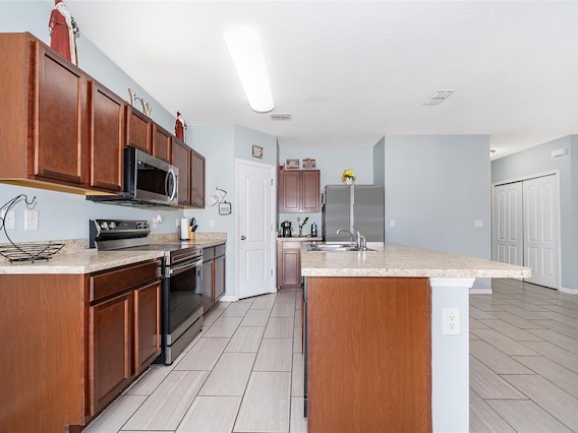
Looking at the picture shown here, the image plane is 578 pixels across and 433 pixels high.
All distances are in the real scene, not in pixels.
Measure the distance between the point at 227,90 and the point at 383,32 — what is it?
174 cm

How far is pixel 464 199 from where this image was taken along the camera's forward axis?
17.3 ft

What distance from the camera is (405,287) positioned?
5.27 ft

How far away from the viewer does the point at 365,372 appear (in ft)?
5.21

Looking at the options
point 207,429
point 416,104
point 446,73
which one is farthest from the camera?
point 416,104

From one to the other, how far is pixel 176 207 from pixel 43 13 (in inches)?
95.5

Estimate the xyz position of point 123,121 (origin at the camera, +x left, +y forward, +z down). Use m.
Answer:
(1.25, 2.45, -0.72)

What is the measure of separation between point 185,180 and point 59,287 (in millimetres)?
2391

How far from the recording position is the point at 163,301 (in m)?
2.52

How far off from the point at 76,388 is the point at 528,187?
7.28 m

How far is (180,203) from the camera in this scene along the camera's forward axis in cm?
375

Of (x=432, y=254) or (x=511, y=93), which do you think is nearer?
(x=432, y=254)

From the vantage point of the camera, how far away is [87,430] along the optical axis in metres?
1.77

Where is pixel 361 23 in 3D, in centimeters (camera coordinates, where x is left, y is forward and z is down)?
(-52, 235, -138)

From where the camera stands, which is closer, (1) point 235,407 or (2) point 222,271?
(1) point 235,407

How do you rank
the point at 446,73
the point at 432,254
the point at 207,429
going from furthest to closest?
the point at 446,73
the point at 432,254
the point at 207,429

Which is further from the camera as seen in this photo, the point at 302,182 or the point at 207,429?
the point at 302,182

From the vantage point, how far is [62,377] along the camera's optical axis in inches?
63.1

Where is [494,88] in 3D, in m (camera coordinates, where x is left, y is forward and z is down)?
(-2.18, 3.50, -1.36)

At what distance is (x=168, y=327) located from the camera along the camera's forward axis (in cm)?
253

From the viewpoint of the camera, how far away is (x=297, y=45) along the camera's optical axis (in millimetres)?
2618

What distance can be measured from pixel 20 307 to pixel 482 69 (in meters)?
3.89

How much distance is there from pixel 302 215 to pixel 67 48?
4733 millimetres
